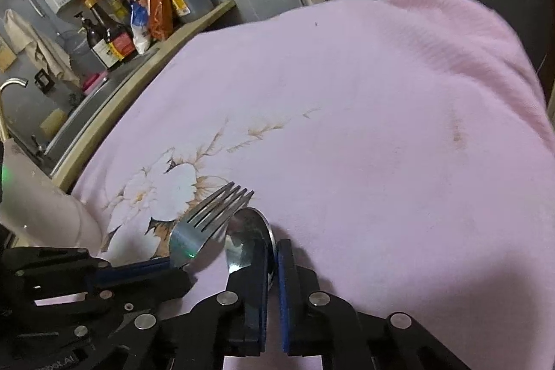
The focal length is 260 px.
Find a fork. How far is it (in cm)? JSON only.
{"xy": [201, 225], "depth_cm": 14.4}
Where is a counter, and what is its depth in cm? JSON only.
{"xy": [150, 60], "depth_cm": 52.7}
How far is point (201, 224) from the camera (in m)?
0.144
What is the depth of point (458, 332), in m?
0.069
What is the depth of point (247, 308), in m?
0.079
